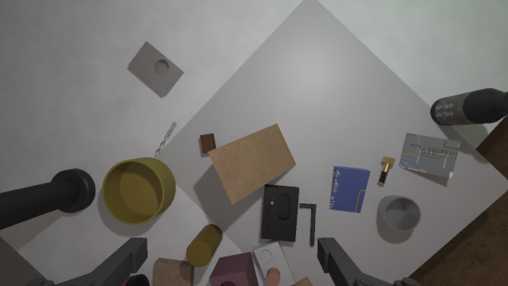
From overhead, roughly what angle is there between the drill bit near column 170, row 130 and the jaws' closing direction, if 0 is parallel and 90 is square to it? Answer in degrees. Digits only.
58

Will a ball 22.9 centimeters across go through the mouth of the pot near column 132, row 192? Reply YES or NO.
NO

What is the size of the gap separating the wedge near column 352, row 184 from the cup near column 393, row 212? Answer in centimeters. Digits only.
2.8

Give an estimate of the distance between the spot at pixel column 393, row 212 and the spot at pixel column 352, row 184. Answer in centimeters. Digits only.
9.6

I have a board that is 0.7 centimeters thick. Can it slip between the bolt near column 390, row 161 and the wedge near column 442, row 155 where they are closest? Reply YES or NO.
YES

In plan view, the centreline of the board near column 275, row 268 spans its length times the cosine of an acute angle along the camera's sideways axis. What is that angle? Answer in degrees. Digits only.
68

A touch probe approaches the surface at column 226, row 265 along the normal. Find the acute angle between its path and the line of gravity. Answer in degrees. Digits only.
90

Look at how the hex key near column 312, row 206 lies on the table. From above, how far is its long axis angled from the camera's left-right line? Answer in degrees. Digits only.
88

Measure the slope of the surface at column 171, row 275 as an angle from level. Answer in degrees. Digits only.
0

